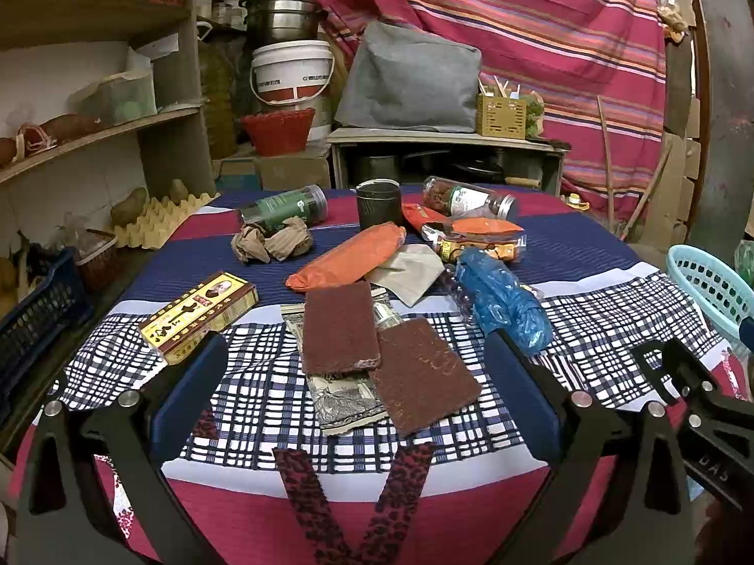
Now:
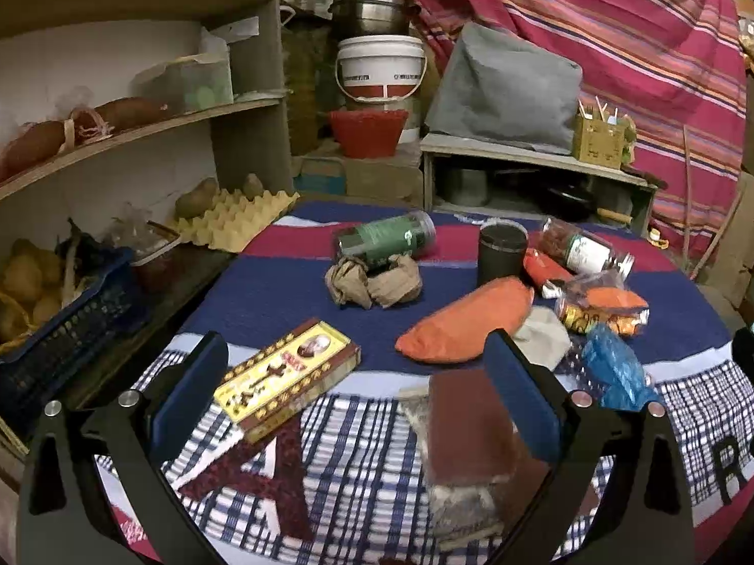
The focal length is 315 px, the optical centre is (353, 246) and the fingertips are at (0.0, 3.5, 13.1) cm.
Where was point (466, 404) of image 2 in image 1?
[333, 310]
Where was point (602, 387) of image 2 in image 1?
[475, 296]
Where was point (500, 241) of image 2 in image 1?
[372, 193]
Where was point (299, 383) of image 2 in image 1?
[205, 314]
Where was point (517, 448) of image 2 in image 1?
[378, 339]
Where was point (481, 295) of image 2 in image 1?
[359, 239]
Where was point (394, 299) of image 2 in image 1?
[287, 252]
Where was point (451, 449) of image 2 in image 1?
[320, 344]
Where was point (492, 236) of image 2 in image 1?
[366, 190]
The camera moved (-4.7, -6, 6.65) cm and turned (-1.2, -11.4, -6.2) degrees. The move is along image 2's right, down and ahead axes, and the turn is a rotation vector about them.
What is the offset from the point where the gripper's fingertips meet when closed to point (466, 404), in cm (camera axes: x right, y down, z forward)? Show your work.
Match in image 1: (333, 310)
Lens distortion: too large to triangulate
Depth ≈ 18.1 cm
Right of the camera ≈ 7.5 cm
Down from the camera ≈ 10.6 cm
Offset = (right, down, depth) − fingertips = (7.5, 10.6, 18.1) − (0.0, 3.5, 13.1) = (7.5, 7.1, 5.0) cm
Between the fingers? no
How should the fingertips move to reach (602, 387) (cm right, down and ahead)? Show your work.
Match in image 1: (475, 296)
Lens distortion: too large to triangulate
Depth ≈ 17.4 cm
Right of the camera ≈ 20.1 cm
Down from the camera ≈ 11.4 cm
Offset = (right, down, depth) − fingertips = (20.1, 11.4, 17.4) − (0.0, 3.5, 13.1) = (20.1, 7.9, 4.3) cm
Between the fingers? no
